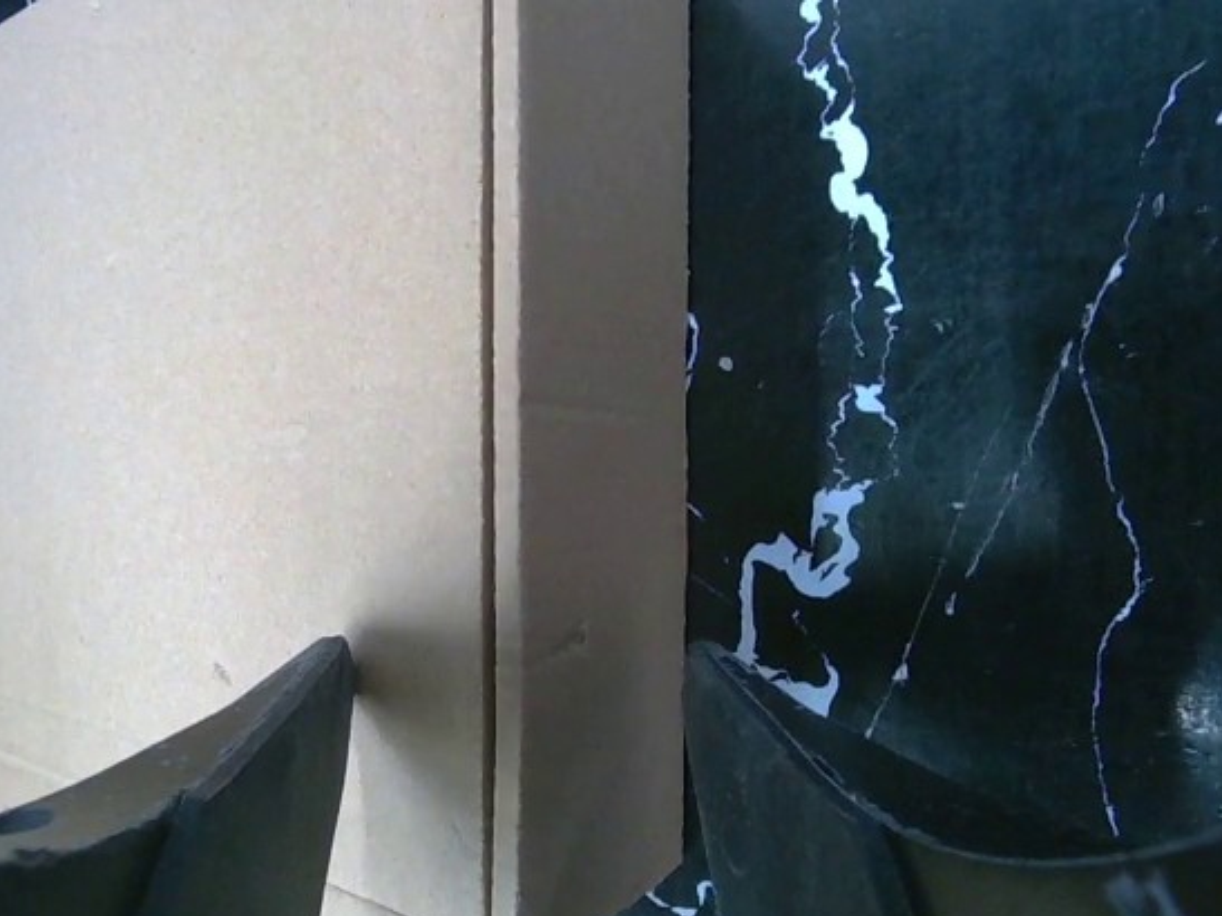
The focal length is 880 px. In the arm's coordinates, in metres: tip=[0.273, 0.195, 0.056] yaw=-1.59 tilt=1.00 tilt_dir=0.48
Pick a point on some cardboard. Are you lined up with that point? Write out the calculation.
Cardboard: at (266, 322)
Where the gripper would land if lowered straight down: (516, 659)
Gap right in the picture ~ -0.041 m
Gap up in the picture ~ 0.059 m
Picture right, in the arm's axes = (cos(yaw), sin(yaw)) = (cos(-1.59), sin(-1.59)) = (-0.019, -1.000)
Picture up, in the arm's axes = (-sin(yaw), cos(yaw)) = (1.000, -0.019)
Move = gap right * picture right + gap up * picture up = -0.041 * (-0.019, -1.000) + 0.059 * (1.000, -0.019) = (0.060, 0.040) m
New position = tip + move = (0.273, 0.195) + (0.060, 0.040) = (0.333, 0.235) m
Distance to move = sqrt(0.060**2 + 0.040**2) = 0.072 m
Lined up (within 0.02 m)? 0.072 >= 0.02, so no
